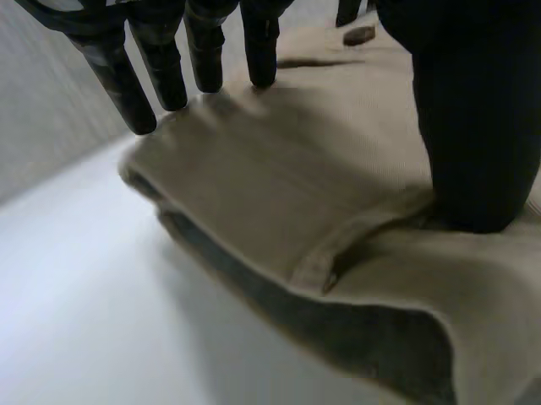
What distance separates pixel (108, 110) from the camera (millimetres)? 536
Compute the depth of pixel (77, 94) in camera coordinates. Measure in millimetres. 505
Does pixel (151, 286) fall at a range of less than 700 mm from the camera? yes
